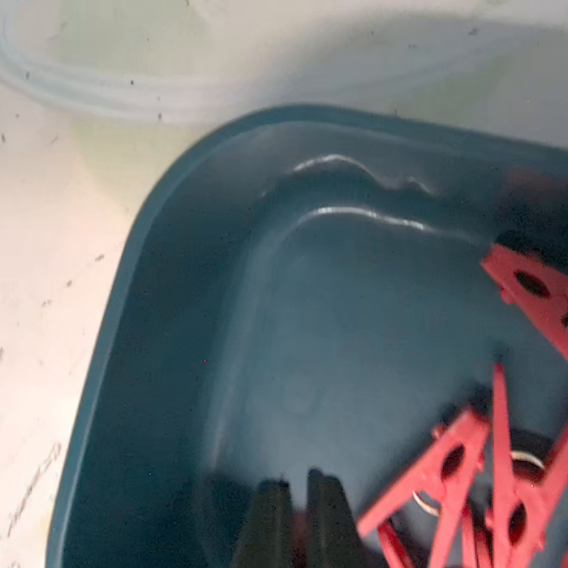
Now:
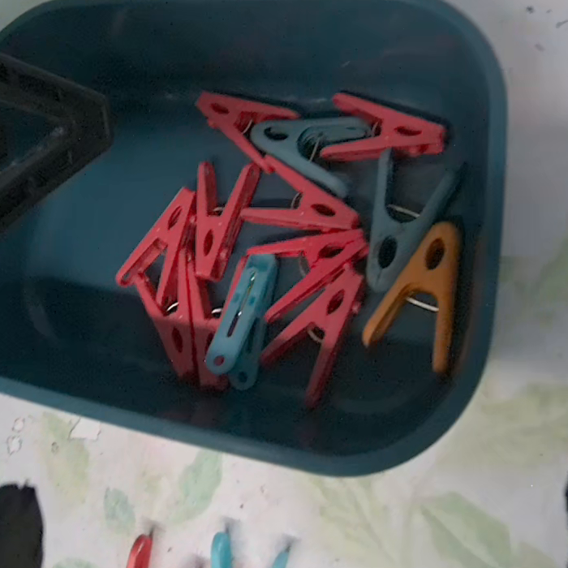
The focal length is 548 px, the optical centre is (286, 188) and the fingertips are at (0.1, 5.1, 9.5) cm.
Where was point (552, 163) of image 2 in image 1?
out of view
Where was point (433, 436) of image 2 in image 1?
out of view
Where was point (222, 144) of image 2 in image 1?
[522, 332]
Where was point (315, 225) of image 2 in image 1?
out of view
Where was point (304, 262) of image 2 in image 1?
out of view
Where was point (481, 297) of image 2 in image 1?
out of view
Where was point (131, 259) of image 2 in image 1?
[379, 509]
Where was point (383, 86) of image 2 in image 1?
out of view
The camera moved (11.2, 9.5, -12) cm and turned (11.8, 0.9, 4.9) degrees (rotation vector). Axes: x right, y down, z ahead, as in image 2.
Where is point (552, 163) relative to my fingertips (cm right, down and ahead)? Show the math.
Same point in image 1: out of view, so can't triangulate
Depth by eye ≈ 24.3 cm
Right of the camera = (x − centre x) × depth / focal length = (552 − 286) × 24.3 / 548 = 11.8 cm
Down from the camera = (y − centre y) × depth / focal length = (163 − 188) × 24.3 / 548 = -1.1 cm
From the fingertips = (right, down, depth) − fingertips = (11.8, -1.1, 24.3) − (0.1, 5.1, 9.5) = (11.7, -6.2, 14.8) cm
Between the fingers? no
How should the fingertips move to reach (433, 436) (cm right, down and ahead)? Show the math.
Same point in image 1: out of view, so can't triangulate
Depth by eye ≈ 16.4 cm
Right of the camera ≈ 4.4 cm
Down from the camera ≈ 6.9 cm
From the fingertips = (right, down, depth) − fingertips = (4.4, 6.9, 16.4) − (0.1, 5.1, 9.5) = (4.3, 1.8, 6.9) cm
Between the fingers? no
